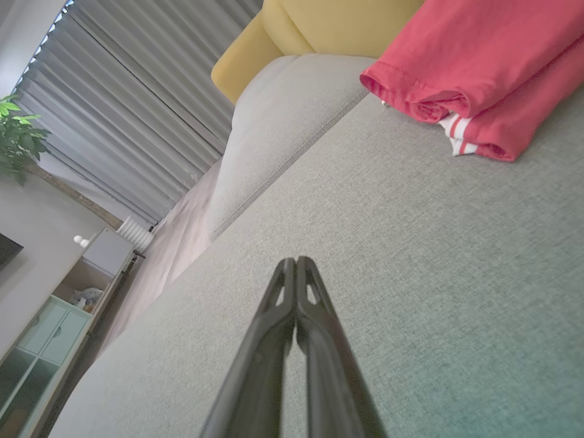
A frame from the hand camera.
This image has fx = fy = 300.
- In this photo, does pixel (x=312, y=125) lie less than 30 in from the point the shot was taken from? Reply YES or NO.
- YES
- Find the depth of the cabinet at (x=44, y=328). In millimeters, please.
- 1890 mm
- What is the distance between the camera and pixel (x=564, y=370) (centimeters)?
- 10.1 cm
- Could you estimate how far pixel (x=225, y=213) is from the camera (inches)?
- 26.3 in
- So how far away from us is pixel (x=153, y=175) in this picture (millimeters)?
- 3845 mm
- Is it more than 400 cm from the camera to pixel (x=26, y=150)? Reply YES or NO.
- NO
